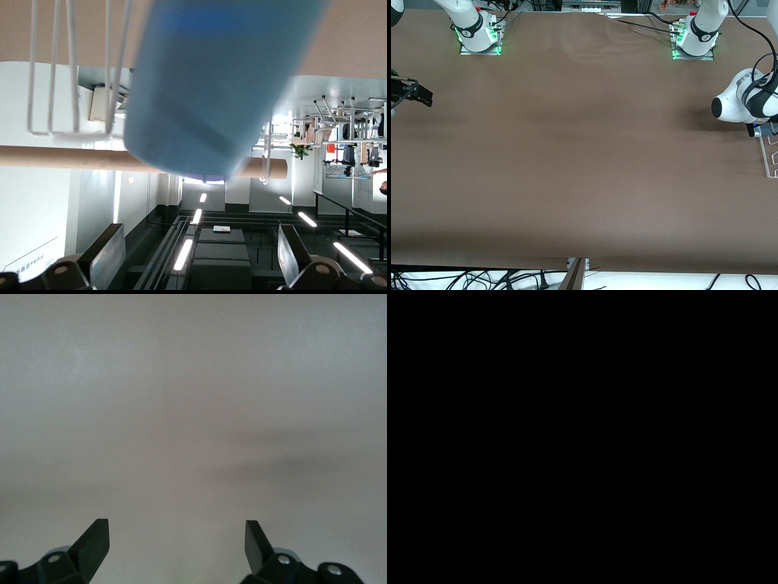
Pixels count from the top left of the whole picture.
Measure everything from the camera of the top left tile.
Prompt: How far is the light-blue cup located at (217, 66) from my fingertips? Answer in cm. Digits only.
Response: 10.5

